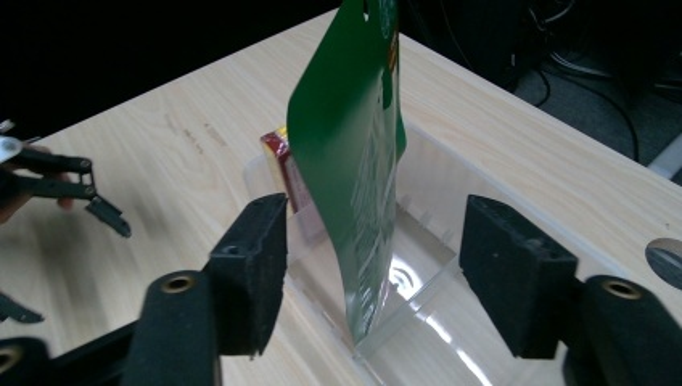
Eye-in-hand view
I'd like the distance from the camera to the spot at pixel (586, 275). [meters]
From the lens, the spot at pixel (586, 275) is about 0.207 meters away.

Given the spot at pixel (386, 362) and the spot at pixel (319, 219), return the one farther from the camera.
Ranking the spot at pixel (386, 362) and the spot at pixel (319, 219) by depth, the farther comes out as the spot at pixel (319, 219).

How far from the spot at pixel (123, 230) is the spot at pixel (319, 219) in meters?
Between the spot at pixel (319, 219) and the spot at pixel (123, 230), the distance is 0.163 meters.

